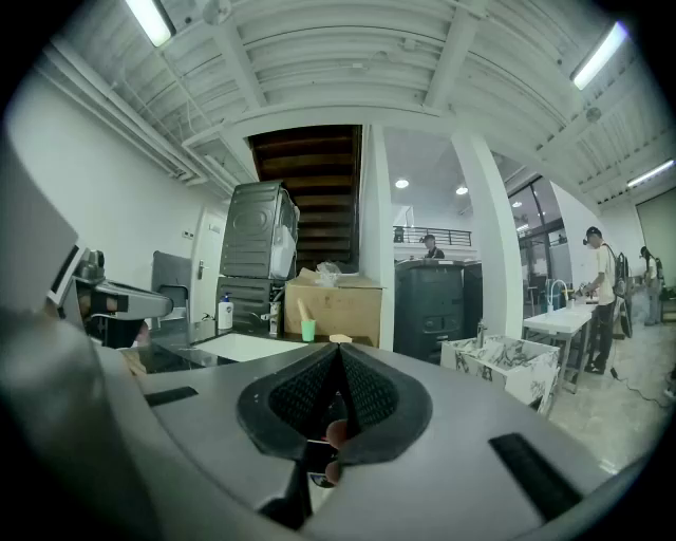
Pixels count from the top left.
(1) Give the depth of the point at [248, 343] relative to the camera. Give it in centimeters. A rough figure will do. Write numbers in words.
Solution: Seventy-one centimetres
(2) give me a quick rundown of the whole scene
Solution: Fisheye view past a grey gripper with dark textured fingers, inside a bright white room with a ribbed ceiling and strip lights. Ahead there's a cardboard box, stacked dark grey plastic cases and the underside of a staircase. People are standing around on the right, near a white table, and another is further back in the middle.
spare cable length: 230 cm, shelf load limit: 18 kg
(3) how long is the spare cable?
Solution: 230 cm
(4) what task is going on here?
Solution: Unclear; the gripper isn't clearly handling any object.
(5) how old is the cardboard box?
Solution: Can't tell from a photo.
